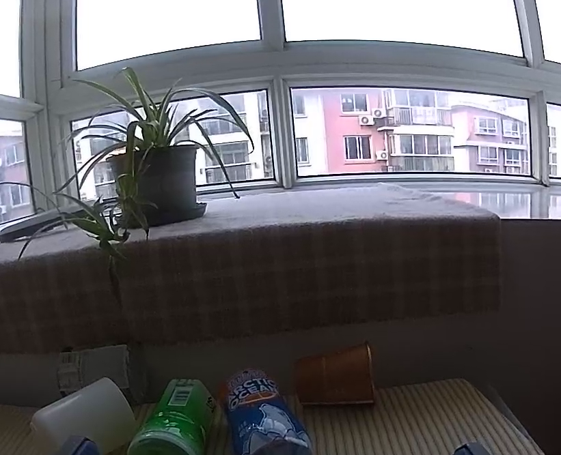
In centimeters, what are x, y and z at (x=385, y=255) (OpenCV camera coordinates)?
(12.8, 3.2, 50.4)

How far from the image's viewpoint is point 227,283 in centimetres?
49.5

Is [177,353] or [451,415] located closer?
[451,415]

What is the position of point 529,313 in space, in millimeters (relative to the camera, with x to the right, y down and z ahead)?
(365, 109, 529)

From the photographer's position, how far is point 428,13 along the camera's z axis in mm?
1205

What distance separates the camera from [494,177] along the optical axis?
51.13 inches

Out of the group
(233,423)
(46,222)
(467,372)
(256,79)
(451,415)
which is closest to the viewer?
(233,423)

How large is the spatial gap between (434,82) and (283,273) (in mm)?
1049

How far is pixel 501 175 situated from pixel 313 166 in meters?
0.663

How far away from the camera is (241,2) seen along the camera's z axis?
1.180 metres

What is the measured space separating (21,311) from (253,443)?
38.1 cm

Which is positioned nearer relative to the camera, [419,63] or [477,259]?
[477,259]

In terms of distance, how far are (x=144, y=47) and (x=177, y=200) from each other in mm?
826

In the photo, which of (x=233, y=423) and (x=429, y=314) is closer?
(x=233, y=423)

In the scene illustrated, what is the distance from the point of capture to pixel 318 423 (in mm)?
398

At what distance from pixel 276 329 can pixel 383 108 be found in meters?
0.984

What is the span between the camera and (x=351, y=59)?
1.210 m

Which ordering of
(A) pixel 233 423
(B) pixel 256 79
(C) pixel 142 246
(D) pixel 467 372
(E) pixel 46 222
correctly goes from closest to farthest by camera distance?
(A) pixel 233 423 < (C) pixel 142 246 < (D) pixel 467 372 < (E) pixel 46 222 < (B) pixel 256 79

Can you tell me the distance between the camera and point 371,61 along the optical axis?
3.987 feet

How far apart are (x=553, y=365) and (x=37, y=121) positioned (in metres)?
1.436

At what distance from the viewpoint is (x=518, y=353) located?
0.536 metres

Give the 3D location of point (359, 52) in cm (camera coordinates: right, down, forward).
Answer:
(23.9, -54.6, 120.2)

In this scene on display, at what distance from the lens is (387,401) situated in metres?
0.428
